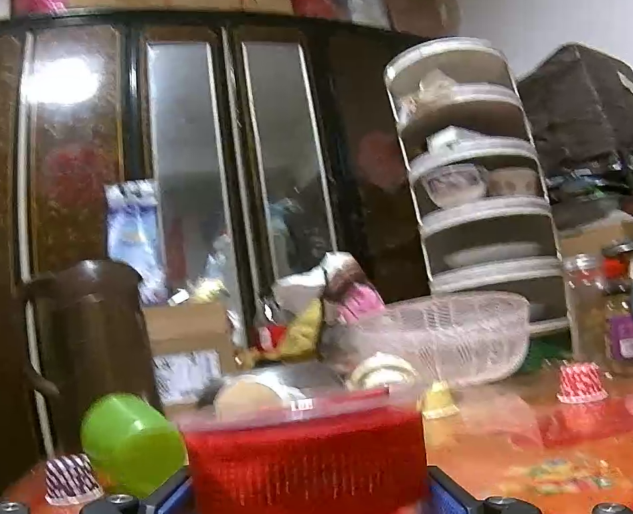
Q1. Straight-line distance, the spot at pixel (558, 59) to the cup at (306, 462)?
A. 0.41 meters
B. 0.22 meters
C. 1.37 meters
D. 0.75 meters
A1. C

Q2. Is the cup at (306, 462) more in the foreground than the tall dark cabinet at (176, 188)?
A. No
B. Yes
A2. B

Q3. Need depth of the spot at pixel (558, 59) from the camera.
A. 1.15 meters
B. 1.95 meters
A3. A

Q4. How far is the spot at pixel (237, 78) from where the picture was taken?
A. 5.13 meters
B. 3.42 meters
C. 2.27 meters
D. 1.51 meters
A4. D

